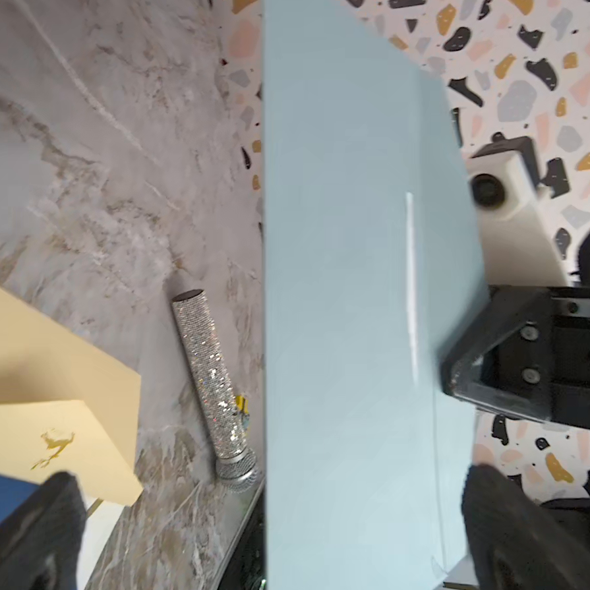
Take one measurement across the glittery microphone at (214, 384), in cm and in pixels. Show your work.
True size: about 22.5 cm
Opposite edges: (189, 291), (243, 489)
Size in pixels = sqrt((243 - 189)^2 + (489 - 291)^2) = 205 px
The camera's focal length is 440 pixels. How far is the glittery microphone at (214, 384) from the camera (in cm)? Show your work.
Distance = focal length * true size / size in pixels = 440 * 22.5 / 205 = 48.3 cm
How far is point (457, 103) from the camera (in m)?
0.701
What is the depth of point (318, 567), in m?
0.140
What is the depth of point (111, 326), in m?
0.412
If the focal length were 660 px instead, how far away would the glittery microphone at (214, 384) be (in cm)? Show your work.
Distance = focal length * true size / size in pixels = 660 * 22.5 / 205 = 72.4 cm
